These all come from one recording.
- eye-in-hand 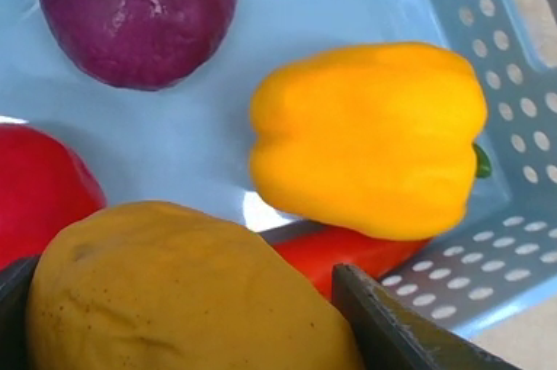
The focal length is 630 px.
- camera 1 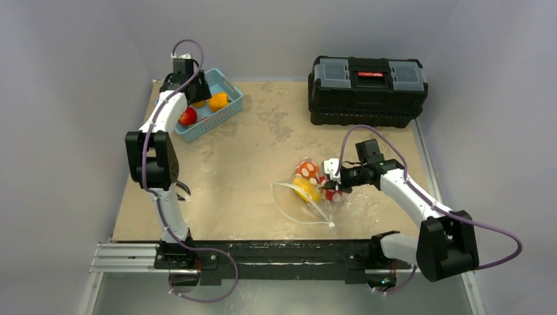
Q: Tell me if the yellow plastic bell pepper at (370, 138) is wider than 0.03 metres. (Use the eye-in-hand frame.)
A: Yes
